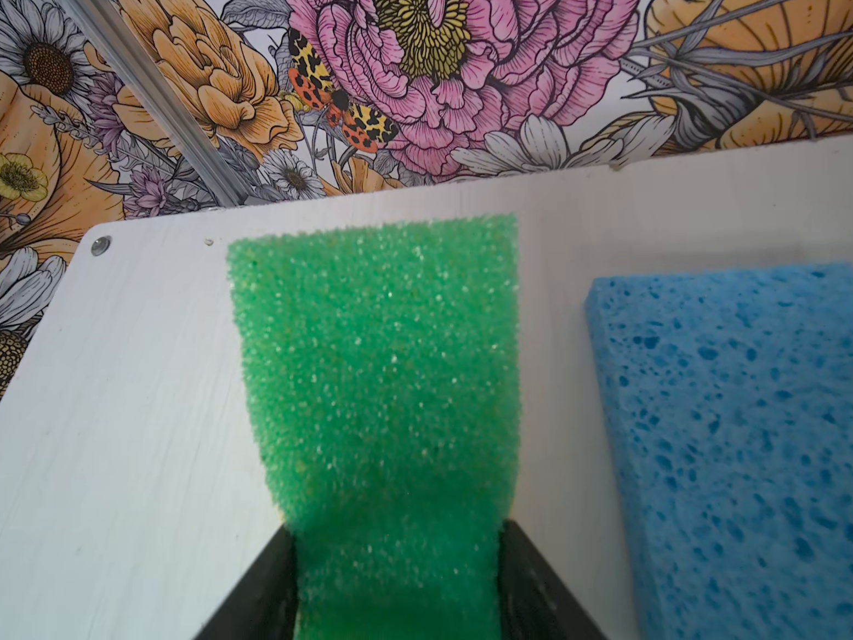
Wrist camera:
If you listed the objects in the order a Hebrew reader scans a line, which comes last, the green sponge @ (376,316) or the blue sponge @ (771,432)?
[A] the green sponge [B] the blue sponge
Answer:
A
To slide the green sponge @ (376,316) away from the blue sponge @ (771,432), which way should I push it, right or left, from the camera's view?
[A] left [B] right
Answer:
A
